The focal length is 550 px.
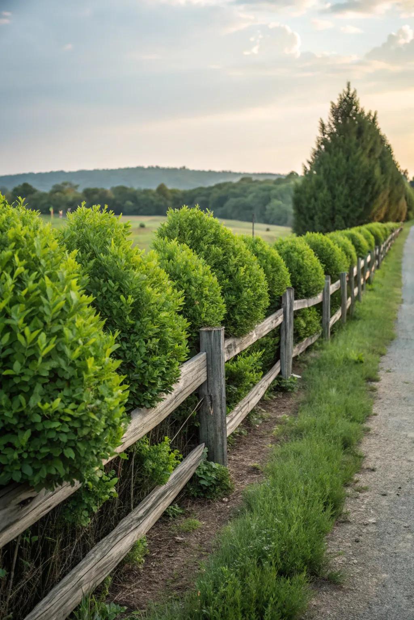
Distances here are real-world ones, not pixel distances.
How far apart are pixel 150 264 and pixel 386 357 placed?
684 centimetres

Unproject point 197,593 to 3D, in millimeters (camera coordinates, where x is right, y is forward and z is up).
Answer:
(-51, 3068, -1599)

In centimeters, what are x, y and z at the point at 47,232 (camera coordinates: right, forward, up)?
(-83, 284, 40)

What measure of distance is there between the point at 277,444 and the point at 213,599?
2709 millimetres

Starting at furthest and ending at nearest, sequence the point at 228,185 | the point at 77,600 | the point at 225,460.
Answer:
the point at 228,185
the point at 225,460
the point at 77,600

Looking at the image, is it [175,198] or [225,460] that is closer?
[225,460]

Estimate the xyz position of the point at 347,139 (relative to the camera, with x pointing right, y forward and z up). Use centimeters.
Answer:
(858, 3319, 1042)

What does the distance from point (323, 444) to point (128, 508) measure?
7.13 ft

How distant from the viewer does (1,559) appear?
108 inches

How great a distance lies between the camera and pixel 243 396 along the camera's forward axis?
576cm

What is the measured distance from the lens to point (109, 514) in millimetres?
3543

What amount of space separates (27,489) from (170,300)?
1.72 m

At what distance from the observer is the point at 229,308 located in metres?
5.64

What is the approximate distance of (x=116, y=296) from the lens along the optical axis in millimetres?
3445

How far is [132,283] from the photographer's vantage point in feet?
11.3

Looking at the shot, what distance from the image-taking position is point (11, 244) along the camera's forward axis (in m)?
2.54

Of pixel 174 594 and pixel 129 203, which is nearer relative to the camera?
pixel 174 594

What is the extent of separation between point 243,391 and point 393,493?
1.78 meters

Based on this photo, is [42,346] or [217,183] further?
[217,183]

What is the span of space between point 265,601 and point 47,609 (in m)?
1.19

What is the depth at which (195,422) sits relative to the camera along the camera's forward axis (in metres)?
4.86

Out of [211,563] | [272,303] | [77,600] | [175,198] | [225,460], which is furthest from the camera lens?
[175,198]

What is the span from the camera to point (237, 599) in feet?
9.72
